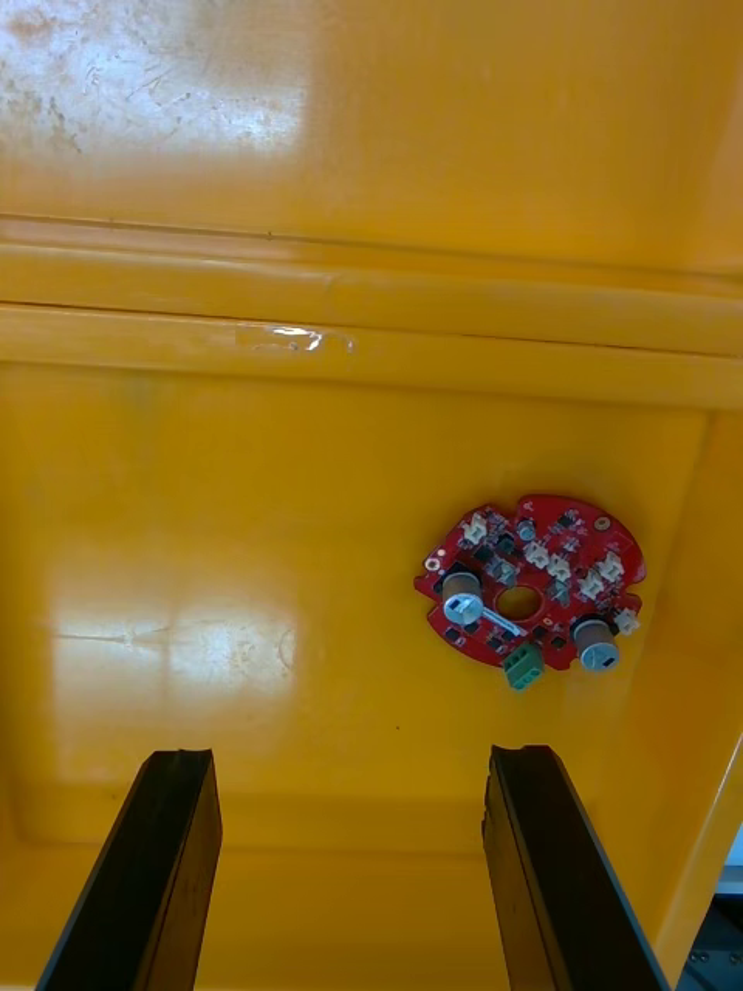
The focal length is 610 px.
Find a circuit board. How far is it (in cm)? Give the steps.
Location: (525, 596)
Edge pixels: (422, 575), (629, 586)
Apparent span = sqrt((629 - 422)^2 + (586 - 575)^2) = 207 px
Actual span: about 8.6 cm
Distance from the camera = focal length * actual span / apparent span = 610 * 8.6 / 207 = 25.3 cm
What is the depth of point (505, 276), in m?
0.176
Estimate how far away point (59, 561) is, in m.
0.257
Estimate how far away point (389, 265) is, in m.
0.179
